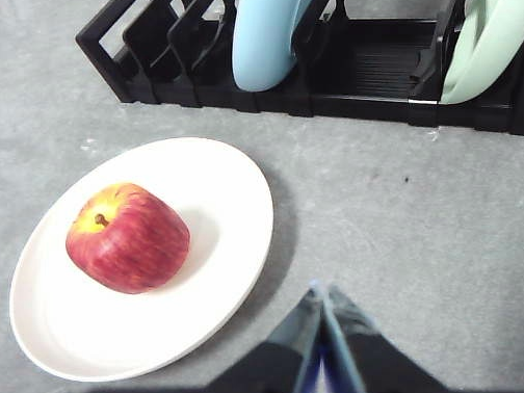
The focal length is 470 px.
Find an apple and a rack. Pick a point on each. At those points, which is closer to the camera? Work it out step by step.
Apple: pixel (127, 237), depth ≈ 29.0 cm
Rack: pixel (367, 69), depth ≈ 42.5 cm
Depths: 29.0 < 42.5
Closer to the camera: apple
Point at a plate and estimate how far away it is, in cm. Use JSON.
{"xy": [221, 200], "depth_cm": 36.8}
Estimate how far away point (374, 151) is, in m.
0.372
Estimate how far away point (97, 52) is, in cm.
44.7
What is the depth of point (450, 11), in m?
0.337
